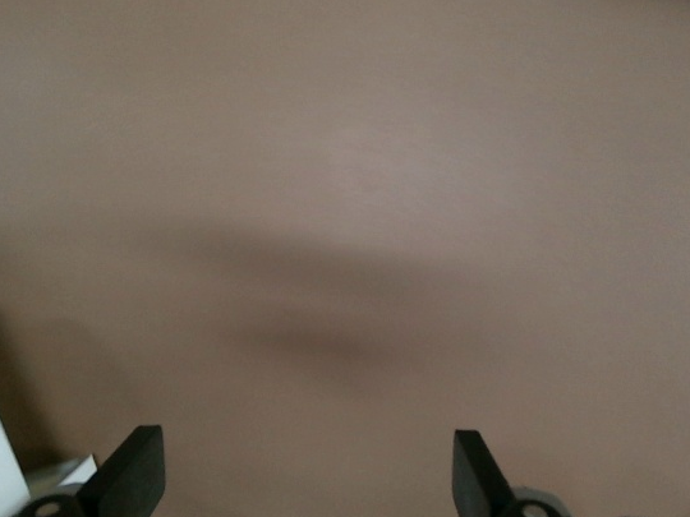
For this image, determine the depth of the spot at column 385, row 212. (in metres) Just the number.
0.466
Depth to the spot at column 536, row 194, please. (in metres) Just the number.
0.458
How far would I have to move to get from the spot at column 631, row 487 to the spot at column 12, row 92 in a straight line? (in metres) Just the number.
0.717
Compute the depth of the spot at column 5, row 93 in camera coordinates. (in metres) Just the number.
0.465
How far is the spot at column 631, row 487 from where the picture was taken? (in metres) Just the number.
0.491
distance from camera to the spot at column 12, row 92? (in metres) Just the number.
0.464
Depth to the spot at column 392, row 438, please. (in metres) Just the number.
0.493
